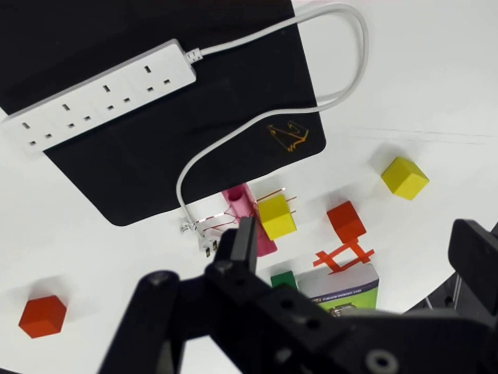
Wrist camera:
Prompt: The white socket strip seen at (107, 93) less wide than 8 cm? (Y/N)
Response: Y

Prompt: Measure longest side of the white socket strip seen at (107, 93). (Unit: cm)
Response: 23.3 cm

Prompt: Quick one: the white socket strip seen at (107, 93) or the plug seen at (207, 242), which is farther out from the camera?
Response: The plug

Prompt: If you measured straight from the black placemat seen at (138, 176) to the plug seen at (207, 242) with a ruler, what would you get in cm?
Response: 18.3 cm

